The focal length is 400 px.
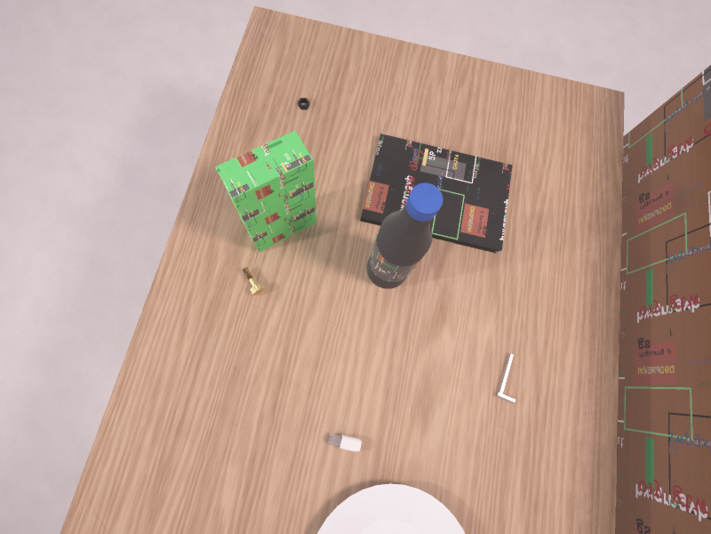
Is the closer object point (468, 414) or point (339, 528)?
point (339, 528)

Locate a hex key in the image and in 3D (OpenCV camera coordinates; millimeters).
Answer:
(504, 381), at (200, 154, 543)

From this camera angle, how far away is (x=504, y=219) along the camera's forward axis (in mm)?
601

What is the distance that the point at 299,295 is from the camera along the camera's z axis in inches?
22.06

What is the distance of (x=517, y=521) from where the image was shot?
503mm

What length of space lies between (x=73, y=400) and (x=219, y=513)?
0.827 m

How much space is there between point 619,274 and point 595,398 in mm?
189

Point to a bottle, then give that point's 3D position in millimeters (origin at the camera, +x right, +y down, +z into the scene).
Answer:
[403, 238], at (49, -30, 412)

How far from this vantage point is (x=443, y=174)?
0.614m

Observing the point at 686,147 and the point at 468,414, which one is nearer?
the point at 468,414

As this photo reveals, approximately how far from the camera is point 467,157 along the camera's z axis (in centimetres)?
62.5

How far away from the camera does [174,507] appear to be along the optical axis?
47.9 cm

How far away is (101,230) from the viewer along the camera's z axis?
1.196 meters

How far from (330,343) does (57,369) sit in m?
0.951

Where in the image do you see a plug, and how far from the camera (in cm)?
[346, 442], 50.0 cm

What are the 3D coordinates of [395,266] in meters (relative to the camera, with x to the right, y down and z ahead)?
(0.047, -0.001, 0.465)

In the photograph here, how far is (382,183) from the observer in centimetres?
60.2

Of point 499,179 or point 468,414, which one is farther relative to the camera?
point 499,179

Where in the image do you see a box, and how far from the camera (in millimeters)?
[273, 190], 434 millimeters

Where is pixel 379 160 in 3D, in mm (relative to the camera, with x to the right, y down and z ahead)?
(36, -161, 612)

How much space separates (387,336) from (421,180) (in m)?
0.239
